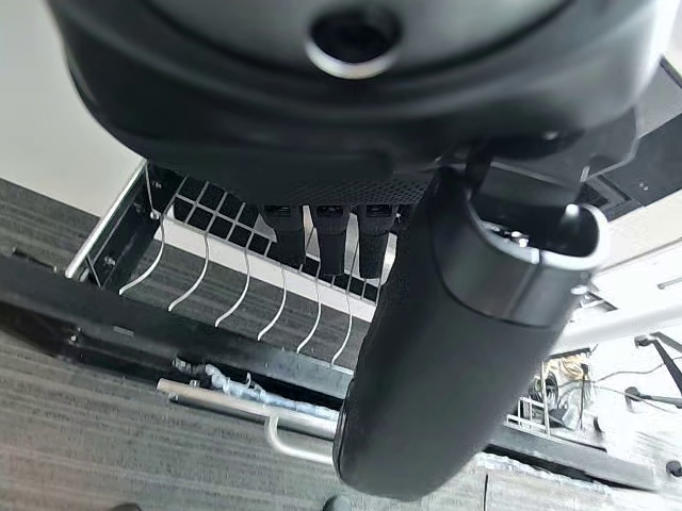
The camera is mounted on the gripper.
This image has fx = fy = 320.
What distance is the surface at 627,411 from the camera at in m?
1.228
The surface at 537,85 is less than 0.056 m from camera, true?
Yes
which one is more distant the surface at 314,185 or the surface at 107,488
surface at 107,488
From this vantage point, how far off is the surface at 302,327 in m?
0.809
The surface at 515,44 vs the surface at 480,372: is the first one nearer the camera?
Yes
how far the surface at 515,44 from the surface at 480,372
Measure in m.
0.053
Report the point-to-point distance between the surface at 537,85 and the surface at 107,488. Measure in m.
0.790
